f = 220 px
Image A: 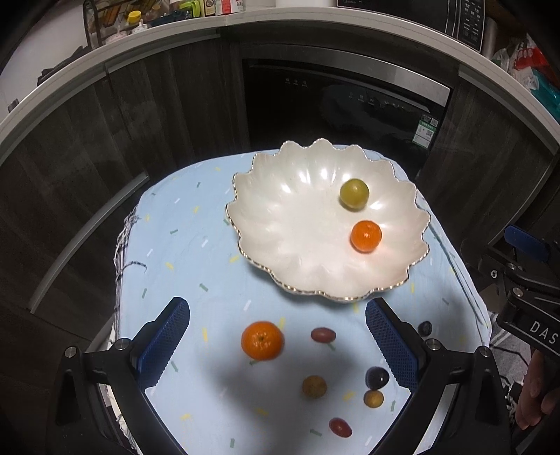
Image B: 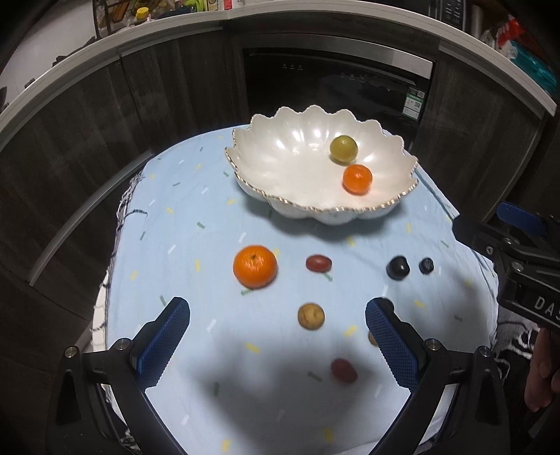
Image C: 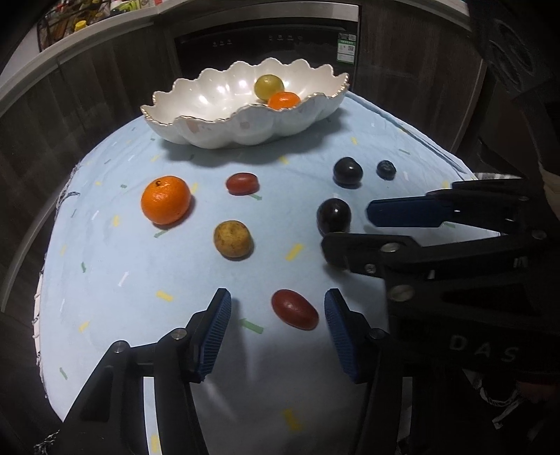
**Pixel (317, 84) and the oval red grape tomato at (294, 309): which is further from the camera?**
pixel (317, 84)

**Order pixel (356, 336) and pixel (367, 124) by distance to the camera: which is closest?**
pixel (356, 336)

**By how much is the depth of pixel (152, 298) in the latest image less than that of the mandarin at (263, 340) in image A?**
70 mm

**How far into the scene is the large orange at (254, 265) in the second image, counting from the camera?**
211 mm

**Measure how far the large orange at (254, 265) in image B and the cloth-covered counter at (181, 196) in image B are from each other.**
193 mm

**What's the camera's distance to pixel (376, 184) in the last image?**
187 mm

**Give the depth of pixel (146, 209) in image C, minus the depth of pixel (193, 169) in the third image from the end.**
-262 mm

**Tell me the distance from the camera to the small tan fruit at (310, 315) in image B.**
188 mm

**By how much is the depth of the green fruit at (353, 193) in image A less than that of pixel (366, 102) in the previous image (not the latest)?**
158 mm

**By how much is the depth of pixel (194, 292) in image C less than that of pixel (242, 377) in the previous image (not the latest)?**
35 mm

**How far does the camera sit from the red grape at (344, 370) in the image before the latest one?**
163 mm

